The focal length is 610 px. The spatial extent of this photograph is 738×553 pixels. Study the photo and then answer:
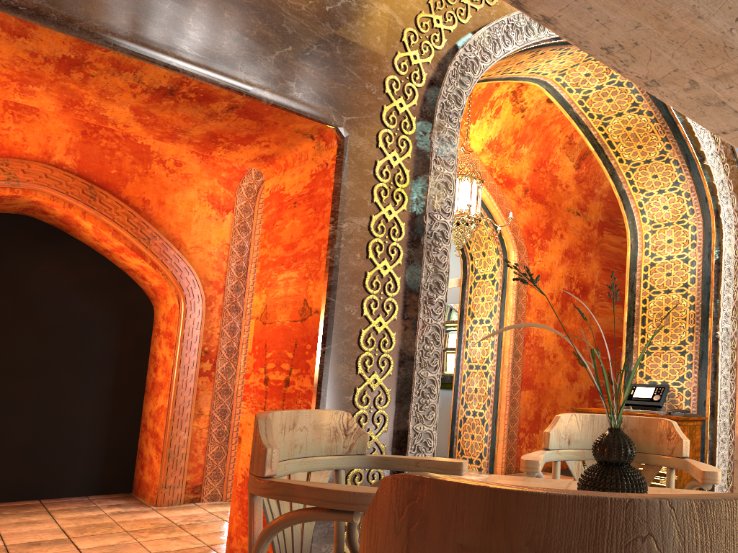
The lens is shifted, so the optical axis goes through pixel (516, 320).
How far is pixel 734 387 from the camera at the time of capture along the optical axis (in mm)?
6814

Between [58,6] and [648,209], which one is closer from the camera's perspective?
[58,6]

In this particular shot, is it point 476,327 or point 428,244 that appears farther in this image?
point 476,327

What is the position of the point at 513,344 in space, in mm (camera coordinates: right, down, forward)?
(-44, 345, 8782)

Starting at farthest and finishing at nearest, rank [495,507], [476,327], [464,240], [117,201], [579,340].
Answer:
[579,340]
[476,327]
[464,240]
[117,201]
[495,507]

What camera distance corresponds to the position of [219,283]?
6115mm

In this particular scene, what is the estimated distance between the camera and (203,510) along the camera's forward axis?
5.63 meters

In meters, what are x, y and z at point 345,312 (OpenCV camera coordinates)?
(-0.99, -0.05, 3.56)

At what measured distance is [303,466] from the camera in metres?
2.12

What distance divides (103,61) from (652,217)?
5.50 m

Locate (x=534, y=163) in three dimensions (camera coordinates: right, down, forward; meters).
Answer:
(0.22, -2.35, 9.15)

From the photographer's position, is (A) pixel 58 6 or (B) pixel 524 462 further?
(A) pixel 58 6

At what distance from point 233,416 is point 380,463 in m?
4.52

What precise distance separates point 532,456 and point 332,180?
6.94 ft

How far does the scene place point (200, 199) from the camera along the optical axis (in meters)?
6.01

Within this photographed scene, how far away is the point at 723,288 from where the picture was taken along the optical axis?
256 inches

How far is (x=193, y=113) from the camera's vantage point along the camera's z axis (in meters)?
3.45

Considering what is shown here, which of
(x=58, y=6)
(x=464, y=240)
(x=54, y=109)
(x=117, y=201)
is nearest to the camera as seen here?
(x=58, y=6)

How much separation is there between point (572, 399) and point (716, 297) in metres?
3.74

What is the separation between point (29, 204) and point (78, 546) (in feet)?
9.93

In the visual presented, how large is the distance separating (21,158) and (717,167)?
6357mm

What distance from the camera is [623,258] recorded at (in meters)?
10.8

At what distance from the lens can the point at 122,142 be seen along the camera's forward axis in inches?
219
